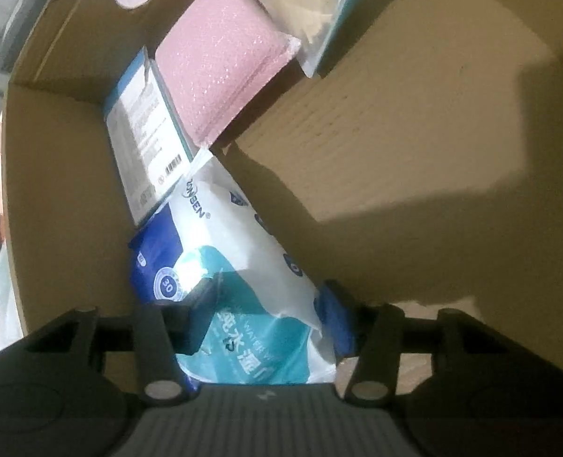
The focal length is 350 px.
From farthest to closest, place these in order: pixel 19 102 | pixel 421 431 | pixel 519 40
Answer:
pixel 19 102
pixel 519 40
pixel 421 431

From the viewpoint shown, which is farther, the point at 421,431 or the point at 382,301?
the point at 382,301

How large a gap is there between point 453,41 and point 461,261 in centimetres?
10.8

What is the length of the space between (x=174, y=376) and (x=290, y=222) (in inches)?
5.32

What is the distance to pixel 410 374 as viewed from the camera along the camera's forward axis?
152 millimetres

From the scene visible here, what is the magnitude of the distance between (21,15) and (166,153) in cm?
181.3

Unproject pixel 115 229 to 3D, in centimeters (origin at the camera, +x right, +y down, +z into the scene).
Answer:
(-10.7, 0.2, 21.0)

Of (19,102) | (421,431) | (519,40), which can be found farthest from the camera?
(19,102)

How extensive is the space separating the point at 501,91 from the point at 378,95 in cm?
6.4

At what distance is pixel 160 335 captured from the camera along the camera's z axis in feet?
0.247

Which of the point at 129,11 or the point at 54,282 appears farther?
the point at 129,11

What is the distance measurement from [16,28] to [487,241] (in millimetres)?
2037

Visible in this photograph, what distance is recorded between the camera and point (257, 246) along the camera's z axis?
0.439 feet

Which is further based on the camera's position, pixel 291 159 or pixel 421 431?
pixel 291 159

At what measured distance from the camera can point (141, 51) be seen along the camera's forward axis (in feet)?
0.800

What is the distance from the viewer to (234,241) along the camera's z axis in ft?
0.444

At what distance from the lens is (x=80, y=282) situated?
17.1 centimetres

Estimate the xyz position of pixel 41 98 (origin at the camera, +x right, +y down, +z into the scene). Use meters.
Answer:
(-0.189, -0.100, 0.214)

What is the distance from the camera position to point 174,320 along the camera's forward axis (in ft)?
0.295

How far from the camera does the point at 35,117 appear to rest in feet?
0.660

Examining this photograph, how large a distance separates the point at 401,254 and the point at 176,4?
244mm

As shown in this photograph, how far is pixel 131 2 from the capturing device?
0.205 metres

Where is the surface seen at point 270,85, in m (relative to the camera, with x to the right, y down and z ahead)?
(-0.006, -0.086, 0.199)
